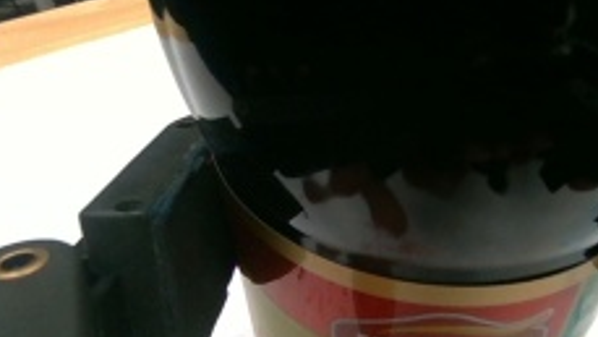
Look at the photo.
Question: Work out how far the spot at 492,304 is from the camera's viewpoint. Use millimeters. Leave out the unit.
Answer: 71

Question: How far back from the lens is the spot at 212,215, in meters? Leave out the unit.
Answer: 0.093

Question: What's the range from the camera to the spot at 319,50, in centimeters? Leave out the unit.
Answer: 5.8

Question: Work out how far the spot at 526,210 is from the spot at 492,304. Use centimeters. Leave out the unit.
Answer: 1.6

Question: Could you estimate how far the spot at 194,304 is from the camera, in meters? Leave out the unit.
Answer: 0.087

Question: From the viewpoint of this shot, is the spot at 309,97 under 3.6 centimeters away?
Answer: No.

